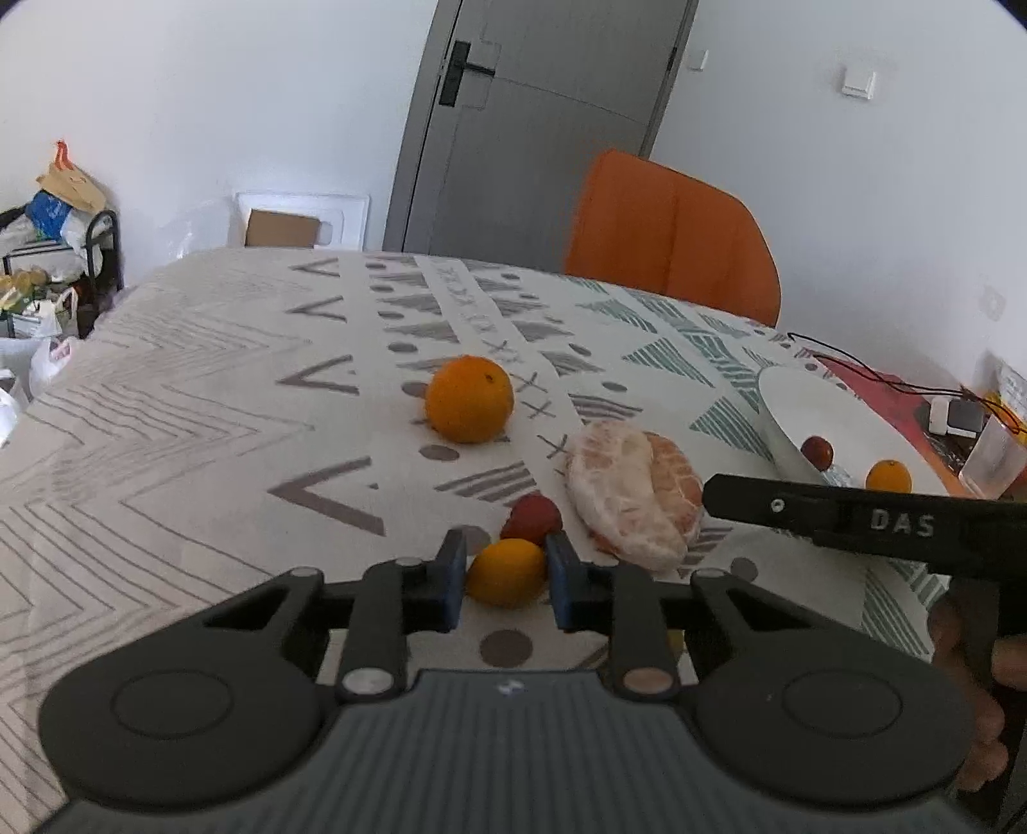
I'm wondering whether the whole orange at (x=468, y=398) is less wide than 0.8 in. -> no
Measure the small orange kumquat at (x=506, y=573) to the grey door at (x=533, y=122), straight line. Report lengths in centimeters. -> 164 cm
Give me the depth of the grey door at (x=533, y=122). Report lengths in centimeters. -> 137 cm
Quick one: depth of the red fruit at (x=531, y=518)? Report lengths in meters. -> 0.17 m
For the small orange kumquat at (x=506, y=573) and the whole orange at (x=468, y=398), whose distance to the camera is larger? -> the whole orange
